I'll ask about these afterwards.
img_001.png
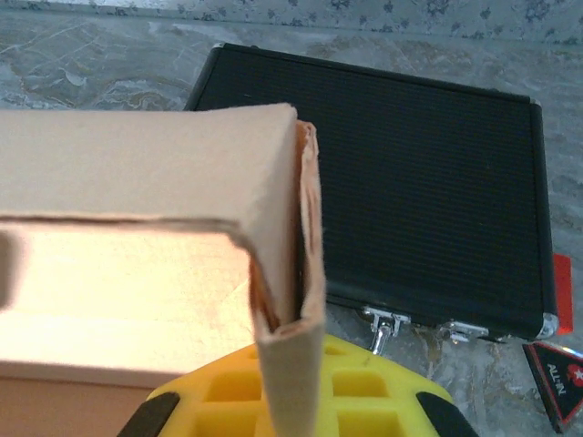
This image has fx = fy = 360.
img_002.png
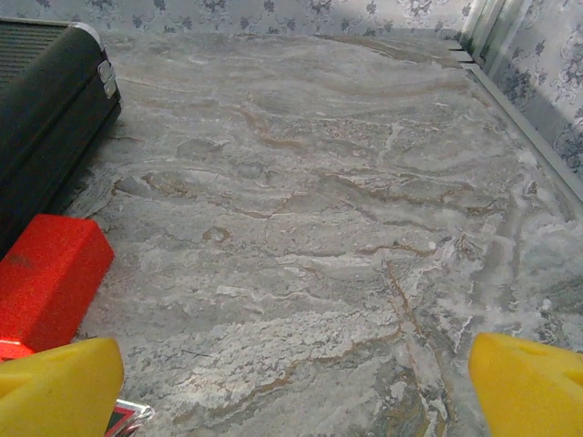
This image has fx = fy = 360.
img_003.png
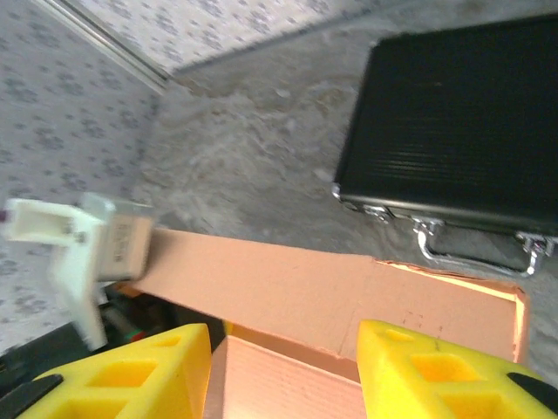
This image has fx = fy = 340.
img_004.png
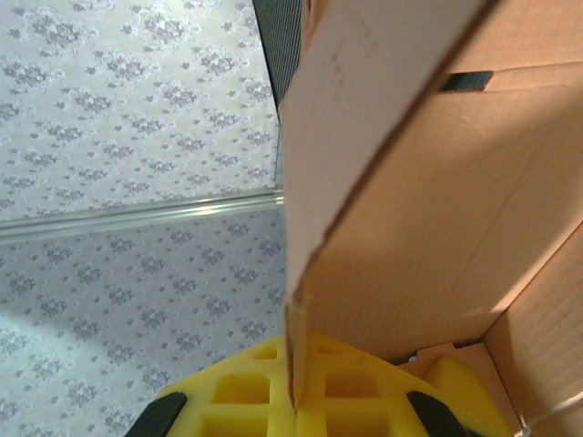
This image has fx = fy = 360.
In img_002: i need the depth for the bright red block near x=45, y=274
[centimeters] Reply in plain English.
Somewhere near 14.7 centimetres.
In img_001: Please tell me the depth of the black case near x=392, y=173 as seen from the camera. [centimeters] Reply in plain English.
The black case near x=392, y=173 sits about 26.9 centimetres away.
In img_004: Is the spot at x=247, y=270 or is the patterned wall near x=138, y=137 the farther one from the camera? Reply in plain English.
The spot at x=247, y=270.
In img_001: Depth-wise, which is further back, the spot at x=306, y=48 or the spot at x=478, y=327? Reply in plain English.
The more distant is the spot at x=306, y=48.
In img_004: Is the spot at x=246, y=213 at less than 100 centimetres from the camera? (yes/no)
yes
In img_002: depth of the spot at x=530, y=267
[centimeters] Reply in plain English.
Somewhere near 20.0 centimetres.
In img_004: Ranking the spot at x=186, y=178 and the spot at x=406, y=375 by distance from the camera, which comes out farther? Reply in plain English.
the spot at x=186, y=178
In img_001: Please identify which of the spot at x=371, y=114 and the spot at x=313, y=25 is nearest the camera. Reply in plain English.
I'd say the spot at x=371, y=114.
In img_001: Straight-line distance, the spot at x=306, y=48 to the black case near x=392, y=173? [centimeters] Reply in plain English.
roughly 23.2 centimetres
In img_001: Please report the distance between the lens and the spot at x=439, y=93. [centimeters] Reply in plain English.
Maybe 30.2 centimetres.
